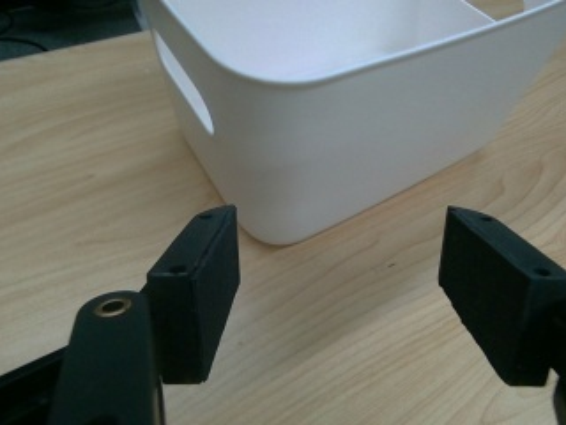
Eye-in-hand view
<question>The point at (317, 153): how much farther than the point at (168, 305)? Roughly is fine.</question>
<answer>Approximately 12cm.</answer>
<question>Compute the depth of the point at (186, 367) in camera coordinates. Roughly is fine.</question>
<answer>Approximately 8cm.</answer>
<question>Depth estimate for the point at (103, 227), please. Roughly is fine.</question>
<answer>Approximately 28cm.</answer>
<question>Guess how far the point at (221, 241) is from the lens. Roughly is fine.</question>
<answer>Approximately 9cm.</answer>
